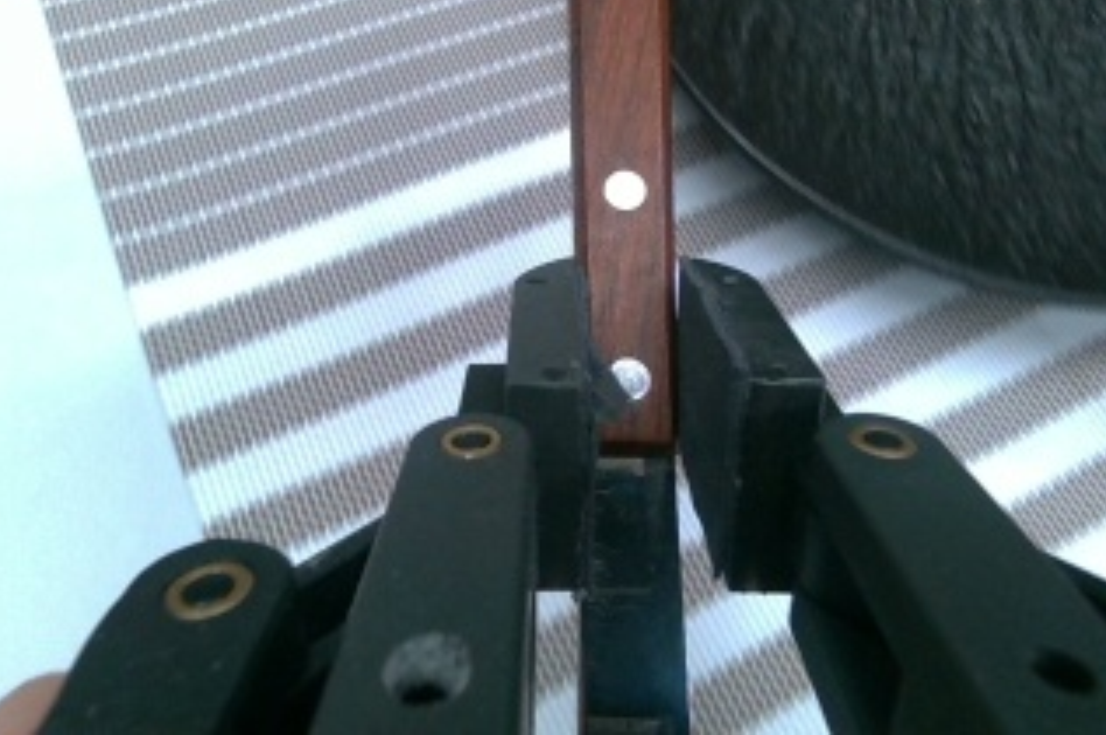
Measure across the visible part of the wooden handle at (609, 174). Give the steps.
True size ≈ 1.3 cm
Opposite edges: (576, 175), (671, 173)
Size in pixels = √((671 − 576)² + (175 − 173)²) = 95 px
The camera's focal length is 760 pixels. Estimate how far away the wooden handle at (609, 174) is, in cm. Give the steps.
Depth = focal length × true size ÷ size in pixels = 760 × 1.3 ÷ 95 = 10.4 cm
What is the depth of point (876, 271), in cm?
18.1
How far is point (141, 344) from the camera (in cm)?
16.4
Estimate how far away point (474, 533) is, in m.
0.063
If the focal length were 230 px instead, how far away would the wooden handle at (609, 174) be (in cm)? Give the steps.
Depth = focal length × true size ÷ size in pixels = 230 × 1.3 ÷ 95 = 3.1 cm
